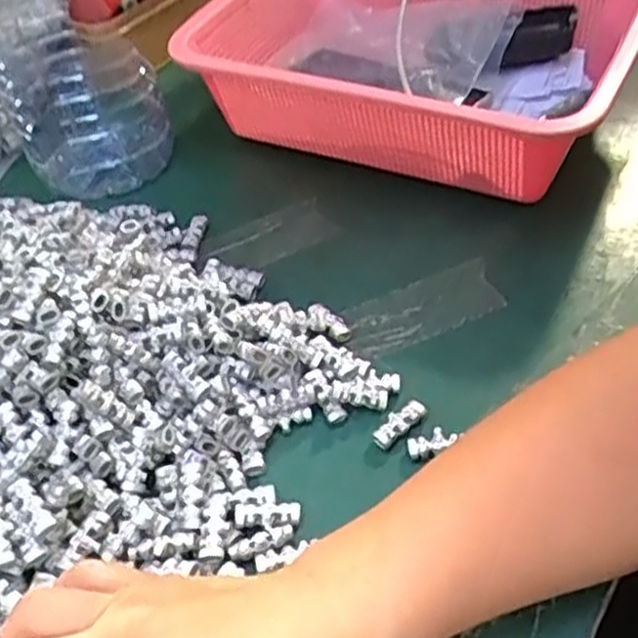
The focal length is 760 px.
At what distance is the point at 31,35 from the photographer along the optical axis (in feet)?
1.922

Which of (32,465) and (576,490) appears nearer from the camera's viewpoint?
(576,490)

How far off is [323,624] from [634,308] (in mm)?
268

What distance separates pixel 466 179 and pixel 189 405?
0.235 meters

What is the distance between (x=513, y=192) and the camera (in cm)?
48.0

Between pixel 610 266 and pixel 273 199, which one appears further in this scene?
pixel 273 199

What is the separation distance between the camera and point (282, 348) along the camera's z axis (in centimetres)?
39.8

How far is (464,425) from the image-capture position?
38.0 cm

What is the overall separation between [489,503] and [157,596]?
0.410 ft

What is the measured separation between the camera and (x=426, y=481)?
0.300m

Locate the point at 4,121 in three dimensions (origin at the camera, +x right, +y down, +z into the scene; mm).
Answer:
(-233, -146, 576)

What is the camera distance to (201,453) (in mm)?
373

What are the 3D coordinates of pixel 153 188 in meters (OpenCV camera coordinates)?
(-0.116, -0.092, 0.541)

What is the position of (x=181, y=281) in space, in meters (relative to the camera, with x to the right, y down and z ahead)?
(-0.074, -0.020, 0.412)

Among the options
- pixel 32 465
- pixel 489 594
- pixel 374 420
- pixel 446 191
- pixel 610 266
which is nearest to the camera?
pixel 489 594

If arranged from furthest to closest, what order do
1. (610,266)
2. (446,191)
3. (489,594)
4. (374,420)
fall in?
1. (446,191)
2. (610,266)
3. (374,420)
4. (489,594)

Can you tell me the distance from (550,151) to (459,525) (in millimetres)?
241

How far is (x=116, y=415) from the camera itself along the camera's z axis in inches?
14.53

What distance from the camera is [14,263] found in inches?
15.55

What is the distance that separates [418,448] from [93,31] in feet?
1.429

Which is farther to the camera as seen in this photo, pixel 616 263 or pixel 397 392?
pixel 616 263

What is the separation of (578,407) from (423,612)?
10.4 centimetres

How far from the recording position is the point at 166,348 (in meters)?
0.392
